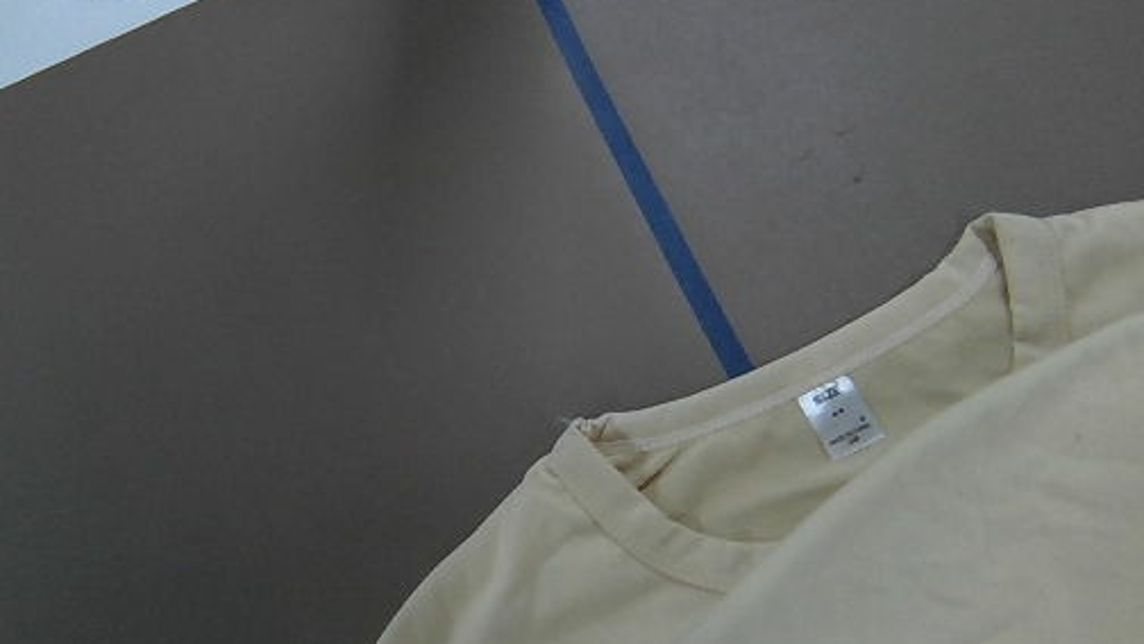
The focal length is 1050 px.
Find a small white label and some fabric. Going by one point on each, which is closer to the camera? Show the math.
Small white label: pixel (834, 407), depth ≈ 37.5 cm
Fabric: pixel (718, 638), depth ≈ 32.6 cm
Compare the depths: 32.6 < 37.5
Closer to the camera: fabric
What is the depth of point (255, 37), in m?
0.486
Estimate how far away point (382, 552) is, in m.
0.391
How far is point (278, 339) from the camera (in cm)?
43.0
